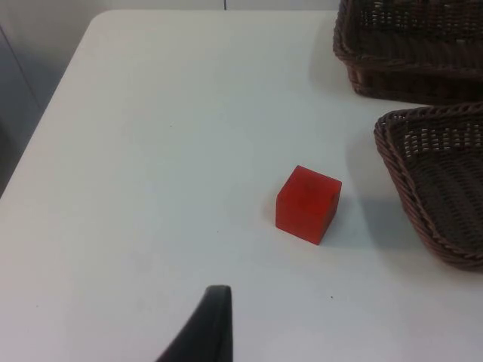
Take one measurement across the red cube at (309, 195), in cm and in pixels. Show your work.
Physical span ≈ 6.5 cm
Endpoints: (293, 234), (319, 173)
Apparent span = √((319 − 293)² + (234 − 173)²) = 66 px
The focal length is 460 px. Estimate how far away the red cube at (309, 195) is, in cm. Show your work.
Distance = focal length × physical span / apparent span = 460 × 6.5 / 66 = 45.3 cm
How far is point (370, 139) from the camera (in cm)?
55.5
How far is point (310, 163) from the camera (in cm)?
53.3
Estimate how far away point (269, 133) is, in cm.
56.7
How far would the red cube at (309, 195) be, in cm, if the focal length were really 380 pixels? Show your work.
Distance = focal length × physical span / apparent span = 380 × 6.5 / 66 = 37.4 cm
